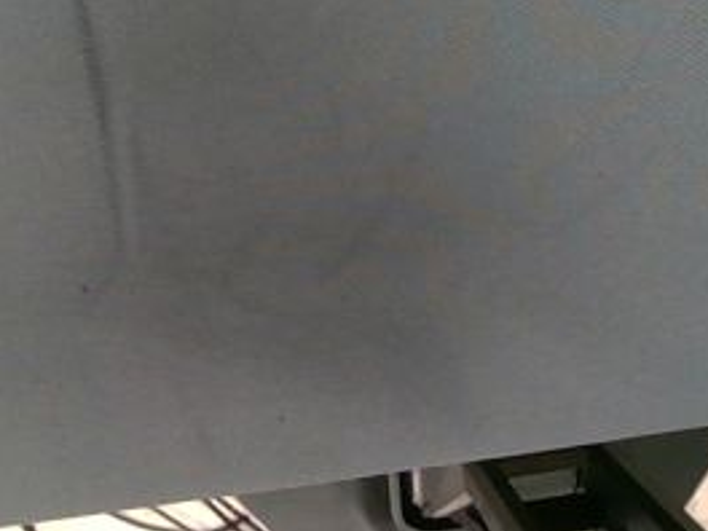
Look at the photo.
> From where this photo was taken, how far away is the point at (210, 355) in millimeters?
It's about 242 mm away.
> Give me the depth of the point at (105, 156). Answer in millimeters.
Close to 217 mm.
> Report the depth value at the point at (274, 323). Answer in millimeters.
Estimated at 241 mm.
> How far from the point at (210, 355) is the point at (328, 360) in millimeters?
I'd say 28 mm.
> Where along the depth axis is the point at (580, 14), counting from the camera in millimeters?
It's about 222 mm away.
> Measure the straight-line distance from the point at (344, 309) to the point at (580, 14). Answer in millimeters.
Looks like 81 mm.
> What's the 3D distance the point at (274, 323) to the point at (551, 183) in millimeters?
69 mm or so.
